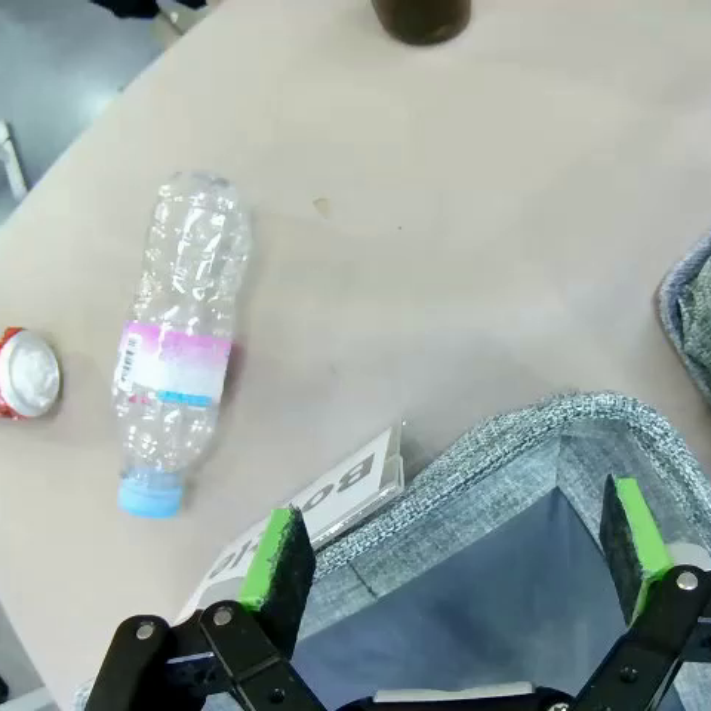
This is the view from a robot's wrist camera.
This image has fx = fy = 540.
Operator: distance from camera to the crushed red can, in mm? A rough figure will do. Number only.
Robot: 278
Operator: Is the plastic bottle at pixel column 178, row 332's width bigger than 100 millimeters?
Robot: Nope.
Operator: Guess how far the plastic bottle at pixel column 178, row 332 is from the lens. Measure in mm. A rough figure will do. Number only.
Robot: 236
